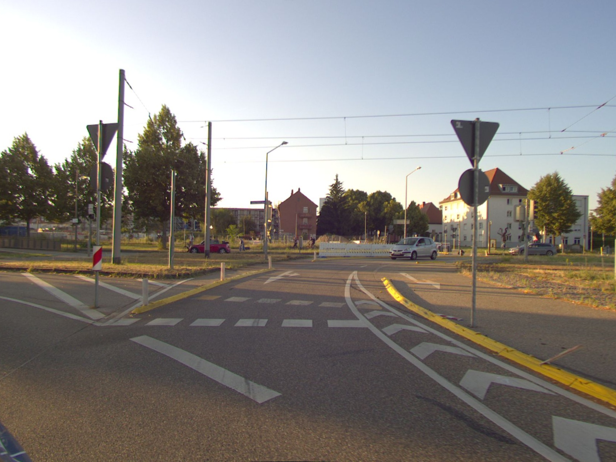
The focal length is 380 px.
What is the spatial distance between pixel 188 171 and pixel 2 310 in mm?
33772

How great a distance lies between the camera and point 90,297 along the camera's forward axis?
9.16m

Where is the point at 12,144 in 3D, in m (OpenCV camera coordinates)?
(-36.03, -10.18, 45.30)

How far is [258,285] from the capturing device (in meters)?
11.1

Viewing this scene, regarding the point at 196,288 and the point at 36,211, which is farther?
the point at 36,211

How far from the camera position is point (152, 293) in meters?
9.54

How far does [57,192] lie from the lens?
4256 centimetres

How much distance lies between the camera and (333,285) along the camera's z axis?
37.6ft

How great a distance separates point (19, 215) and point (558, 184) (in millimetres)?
76832

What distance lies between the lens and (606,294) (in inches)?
352

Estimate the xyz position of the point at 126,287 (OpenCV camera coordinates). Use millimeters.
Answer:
(-5206, 1568, 10777)

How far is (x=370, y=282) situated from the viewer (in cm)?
1226

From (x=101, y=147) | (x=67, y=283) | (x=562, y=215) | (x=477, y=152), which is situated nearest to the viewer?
(x=477, y=152)

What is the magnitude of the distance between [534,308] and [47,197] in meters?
56.0

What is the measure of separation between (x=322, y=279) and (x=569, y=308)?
6957 mm

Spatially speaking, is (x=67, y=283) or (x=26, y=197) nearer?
(x=67, y=283)

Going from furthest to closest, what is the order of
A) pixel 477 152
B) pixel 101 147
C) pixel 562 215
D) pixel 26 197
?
pixel 562 215, pixel 26 197, pixel 101 147, pixel 477 152

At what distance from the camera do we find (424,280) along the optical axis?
1288cm

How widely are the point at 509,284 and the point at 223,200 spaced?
3654cm

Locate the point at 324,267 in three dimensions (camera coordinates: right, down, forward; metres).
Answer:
(0.79, 1.76, 18.90)

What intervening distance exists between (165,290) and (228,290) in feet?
5.44

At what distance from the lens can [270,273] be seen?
602 inches

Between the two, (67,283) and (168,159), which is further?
(168,159)
